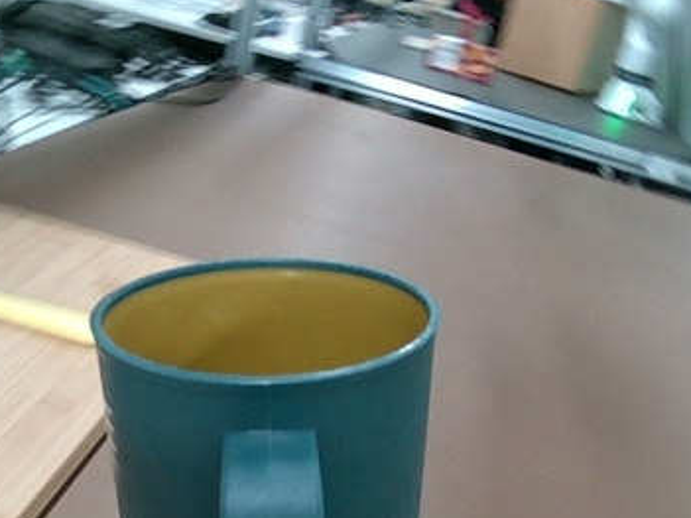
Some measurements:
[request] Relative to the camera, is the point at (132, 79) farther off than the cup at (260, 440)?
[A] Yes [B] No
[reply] [A] Yes
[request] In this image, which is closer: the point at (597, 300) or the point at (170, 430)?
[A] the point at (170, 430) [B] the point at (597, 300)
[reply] [A] the point at (170, 430)
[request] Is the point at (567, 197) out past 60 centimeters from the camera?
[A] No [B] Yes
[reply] [B] Yes
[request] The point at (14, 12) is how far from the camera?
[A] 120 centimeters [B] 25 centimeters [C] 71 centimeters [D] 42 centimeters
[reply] [A] 120 centimeters
